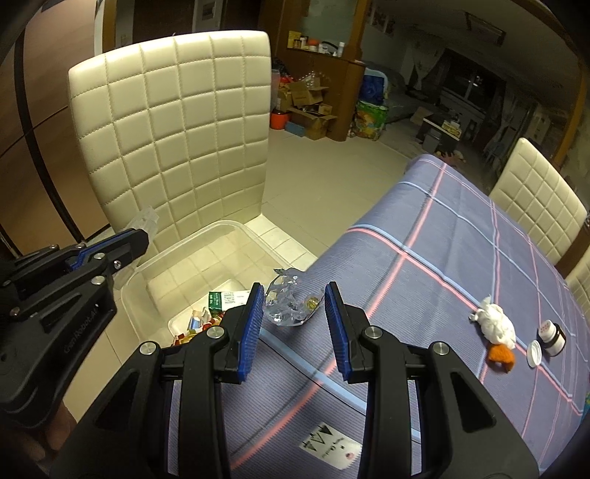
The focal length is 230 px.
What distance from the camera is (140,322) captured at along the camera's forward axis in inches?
11.13

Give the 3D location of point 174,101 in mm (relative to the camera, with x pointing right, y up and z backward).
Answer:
(-201, 226, -293)

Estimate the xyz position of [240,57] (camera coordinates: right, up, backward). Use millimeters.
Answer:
(-100, 331, -314)

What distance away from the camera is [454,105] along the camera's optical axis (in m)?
3.822

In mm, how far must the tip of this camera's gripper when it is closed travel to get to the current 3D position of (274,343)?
54

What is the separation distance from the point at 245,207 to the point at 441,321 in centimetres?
51.9

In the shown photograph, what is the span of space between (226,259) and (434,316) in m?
0.460

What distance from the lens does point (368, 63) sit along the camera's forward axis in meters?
2.901

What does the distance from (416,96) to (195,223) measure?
5674 millimetres

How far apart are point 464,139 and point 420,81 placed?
1732mm

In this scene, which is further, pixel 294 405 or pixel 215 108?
pixel 215 108

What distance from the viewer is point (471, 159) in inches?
118.94

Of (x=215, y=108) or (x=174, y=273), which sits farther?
(x=174, y=273)

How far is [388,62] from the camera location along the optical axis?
3416 mm

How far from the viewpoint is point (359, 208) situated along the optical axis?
1.501 m

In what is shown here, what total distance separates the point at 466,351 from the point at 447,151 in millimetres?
3324

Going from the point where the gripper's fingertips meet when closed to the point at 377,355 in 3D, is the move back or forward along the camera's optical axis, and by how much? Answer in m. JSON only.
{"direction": "back", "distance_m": 0.064}

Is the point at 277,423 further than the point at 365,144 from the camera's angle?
No

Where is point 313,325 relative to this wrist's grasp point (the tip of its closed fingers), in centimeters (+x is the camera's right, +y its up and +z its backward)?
(1.4, -3.4, -4.1)

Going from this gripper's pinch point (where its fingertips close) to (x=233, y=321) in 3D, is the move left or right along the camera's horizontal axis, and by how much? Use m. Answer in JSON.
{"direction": "left", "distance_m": 0.026}

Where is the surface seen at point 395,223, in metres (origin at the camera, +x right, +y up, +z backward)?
(0.128, 0.016, -0.267)

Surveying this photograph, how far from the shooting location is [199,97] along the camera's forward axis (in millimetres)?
320

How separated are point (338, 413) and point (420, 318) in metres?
0.117

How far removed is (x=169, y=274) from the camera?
1.618 feet

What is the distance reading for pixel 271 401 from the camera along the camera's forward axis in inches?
4.97

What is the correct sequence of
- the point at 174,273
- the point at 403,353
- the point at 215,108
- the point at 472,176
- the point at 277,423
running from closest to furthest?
the point at 403,353
the point at 277,423
the point at 215,108
the point at 174,273
the point at 472,176

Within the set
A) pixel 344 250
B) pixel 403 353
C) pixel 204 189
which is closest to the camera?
pixel 403 353
